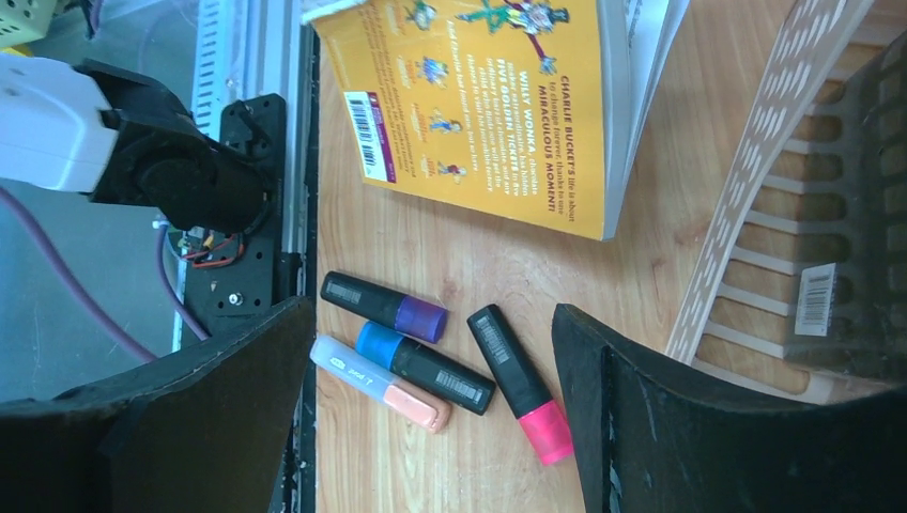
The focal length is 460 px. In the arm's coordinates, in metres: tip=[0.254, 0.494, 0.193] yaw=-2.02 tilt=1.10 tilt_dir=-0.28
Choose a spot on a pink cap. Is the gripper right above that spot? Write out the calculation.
Pink cap: pixel (542, 422)
Where the gripper would land: (522, 328)
Gap right in the picture ≈ 0.014 m
Gap up in the picture ≈ -0.059 m
Picture right, in the arm's axes = (cos(yaw), sin(yaw)) = (cos(-2.02), sin(-2.02)) = (-0.434, -0.901)
Picture up, in the arm's axes = (-sin(yaw), cos(yaw)) = (0.901, -0.434)
Move = gap right · picture right + gap up · picture up = 0.014 · (-0.434, -0.901) + (-0.059) · (0.901, -0.434) = (-0.059, 0.013) m
New position = tip + move = (0.254, 0.494) + (-0.059, 0.013) = (0.195, 0.507) m
Distance to move = √((-0.059)² + 0.013²) = 0.060 m
Lined up (within 0.02 m)? 0.060 ≥ 0.02, so no
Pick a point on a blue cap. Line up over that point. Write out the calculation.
Blue cap: pixel (379, 341)
Where the gripper would land: (522, 328)
Gap right in the picture ≈ -0.101 m
Gap up in the picture ≈ -0.009 m
Picture right, in the arm's axes = (cos(yaw), sin(yaw)) = (cos(-2.02), sin(-2.02)) = (-0.434, -0.901)
Picture up, in the arm's axes = (-sin(yaw), cos(yaw)) = (0.901, -0.434)
Move = gap right · picture right + gap up · picture up = -0.101 · (-0.434, -0.901) + (-0.009) · (0.901, -0.434) = (0.036, 0.095) m
New position = tip + move = (0.254, 0.494) + (0.036, 0.095) = (0.290, 0.589) m
Distance to move = √(0.036² + 0.095²) = 0.102 m
Lined up already (within 0.02 m)? 0.102 ≥ 0.02, so no
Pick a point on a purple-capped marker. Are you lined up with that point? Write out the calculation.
Purple-capped marker: pixel (401, 312)
Where the gripper would land: (522, 328)
Gap right in the picture ≈ -0.083 m
Gap up in the picture ≈ 0.012 m
Picture right, in the arm's axes = (cos(yaw), sin(yaw)) = (cos(-2.02), sin(-2.02)) = (-0.434, -0.901)
Picture up, in the arm's axes = (-sin(yaw), cos(yaw)) = (0.901, -0.434)
Move = gap right · picture right + gap up · picture up = -0.083 · (-0.434, -0.901) + 0.012 · (0.901, -0.434) = (0.047, 0.070) m
New position = tip + move = (0.254, 0.494) + (0.047, 0.070) = (0.301, 0.564) m
Distance to move = √(0.047² + 0.070²) = 0.084 m
Lined up (within 0.02 m)? 0.084 ≥ 0.02, so no
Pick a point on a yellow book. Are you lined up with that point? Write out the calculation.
Yellow book: pixel (495, 93)
Where the gripper would land: (522, 328)
Gap right in the picture ≈ 0.011 m (measured in the arm's xy plane; from this camera angle, the point appears left of the landing spot)
Gap up in the picture ≈ 0.108 m
Picture right, in the arm's axes = (cos(yaw), sin(yaw)) = (cos(-2.02), sin(-2.02)) = (-0.434, -0.901)
Picture up, in the arm's axes = (-sin(yaw), cos(yaw)) = (0.901, -0.434)
Move = gap right · picture right + gap up · picture up = 0.011 · (-0.434, -0.901) + 0.108 · (0.901, -0.434) = (0.093, -0.057) m
New position = tip + move = (0.254, 0.494) + (0.093, -0.057) = (0.347, 0.437) m
Distance to move = √(0.093² + (-0.057)²) = 0.109 m
Lined up (within 0.02 m)? 0.109 ≥ 0.02, so no
